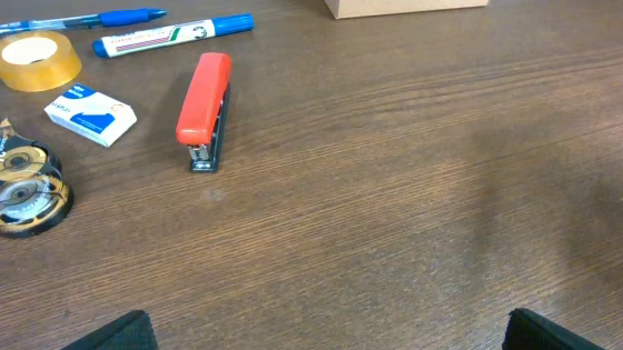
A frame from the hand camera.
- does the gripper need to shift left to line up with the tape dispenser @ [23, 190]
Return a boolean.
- true
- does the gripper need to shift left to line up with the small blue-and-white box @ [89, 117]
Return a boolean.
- true
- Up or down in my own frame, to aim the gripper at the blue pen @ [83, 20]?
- up
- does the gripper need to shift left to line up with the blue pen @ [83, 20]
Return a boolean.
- true
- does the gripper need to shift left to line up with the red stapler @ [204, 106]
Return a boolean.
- true
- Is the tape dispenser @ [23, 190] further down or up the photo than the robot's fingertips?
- up
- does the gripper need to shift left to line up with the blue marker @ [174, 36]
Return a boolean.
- true
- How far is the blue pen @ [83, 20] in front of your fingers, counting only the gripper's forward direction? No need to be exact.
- 29 centimetres
